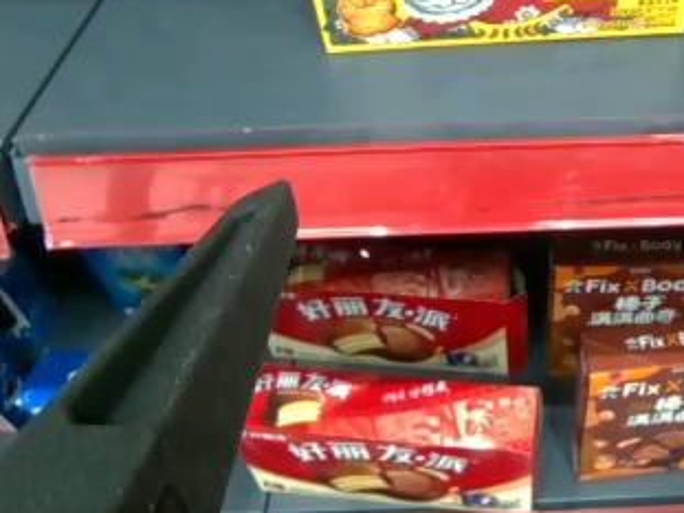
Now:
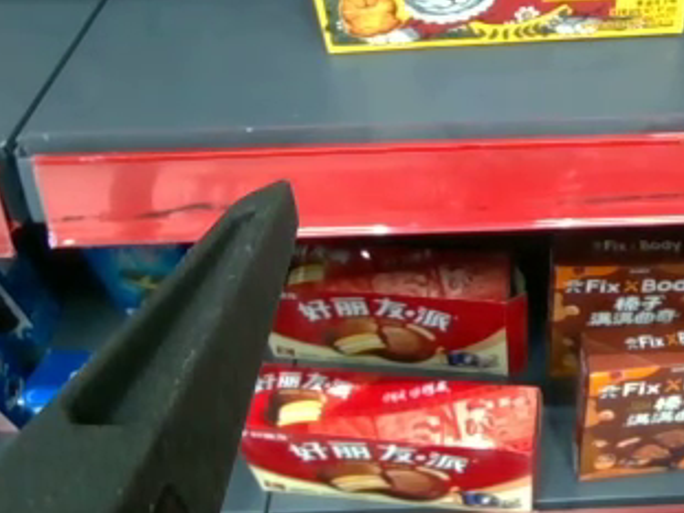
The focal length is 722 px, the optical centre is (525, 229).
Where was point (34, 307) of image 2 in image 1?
[32, 306]
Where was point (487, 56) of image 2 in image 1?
[487, 55]
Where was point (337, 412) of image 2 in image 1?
[336, 413]
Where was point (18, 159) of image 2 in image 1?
[14, 160]
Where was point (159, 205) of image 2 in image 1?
[157, 206]
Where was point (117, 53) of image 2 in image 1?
[114, 53]
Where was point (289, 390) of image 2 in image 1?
[288, 390]
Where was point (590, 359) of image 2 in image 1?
[590, 360]
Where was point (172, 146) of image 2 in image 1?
[170, 147]
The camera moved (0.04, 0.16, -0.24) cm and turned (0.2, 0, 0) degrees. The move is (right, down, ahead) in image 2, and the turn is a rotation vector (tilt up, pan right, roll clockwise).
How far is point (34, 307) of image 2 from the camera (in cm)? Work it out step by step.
In image 1: (32, 306)
Lens distortion: small
Without the rotation = (32, 306) rotated by (-0.2, 0, 0) degrees = (32, 309)
Parallax in x = 32 - 34 = -2 px, too small to triangulate
Depth ~ 69.0 cm
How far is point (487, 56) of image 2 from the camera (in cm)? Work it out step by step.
In image 1: (487, 55)
Lens distortion: small
Without the rotation = (487, 55) rotated by (-0.2, 0, 0) degrees = (487, 58)
Parallax in y = 58 - 56 = 2 px, too small to triangulate
Depth ~ 35.9 cm
